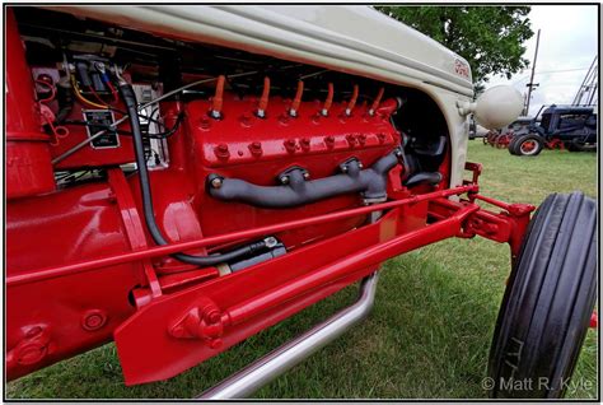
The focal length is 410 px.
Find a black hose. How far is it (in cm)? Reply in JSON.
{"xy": [149, 199], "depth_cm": 89.5}
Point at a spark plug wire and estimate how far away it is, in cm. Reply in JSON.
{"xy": [263, 98], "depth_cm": 103.7}
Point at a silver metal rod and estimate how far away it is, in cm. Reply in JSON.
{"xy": [295, 348], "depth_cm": 106.0}
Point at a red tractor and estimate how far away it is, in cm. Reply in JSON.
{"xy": [255, 189], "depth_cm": 101.2}
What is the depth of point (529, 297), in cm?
113.7
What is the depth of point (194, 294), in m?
0.887
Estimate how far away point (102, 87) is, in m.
0.900
